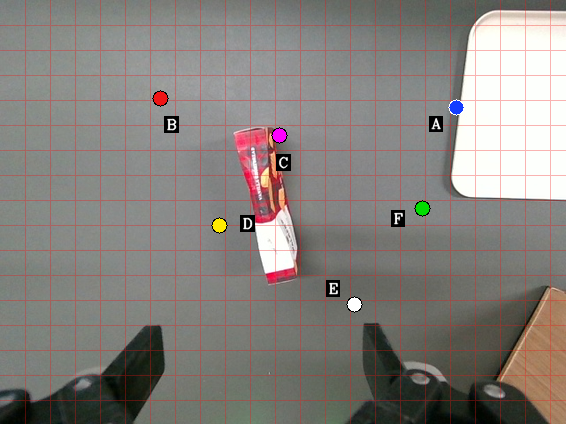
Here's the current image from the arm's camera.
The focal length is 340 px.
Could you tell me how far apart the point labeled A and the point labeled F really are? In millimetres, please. Roughly 162 millimetres.
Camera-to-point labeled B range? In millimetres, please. Roughly 525 millimetres.
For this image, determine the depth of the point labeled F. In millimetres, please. Roughly 555 millimetres.
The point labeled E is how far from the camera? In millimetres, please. Roughly 595 millimetres.
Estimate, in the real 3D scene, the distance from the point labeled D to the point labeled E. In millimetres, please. Roughly 267 millimetres.
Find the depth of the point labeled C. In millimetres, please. Roughly 535 millimetres.
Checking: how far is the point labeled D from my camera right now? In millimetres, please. Roughly 569 millimetres.
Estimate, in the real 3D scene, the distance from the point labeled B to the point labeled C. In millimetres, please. Roughly 192 millimetres.
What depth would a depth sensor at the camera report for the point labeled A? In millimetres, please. Roughly 520 millimetres.
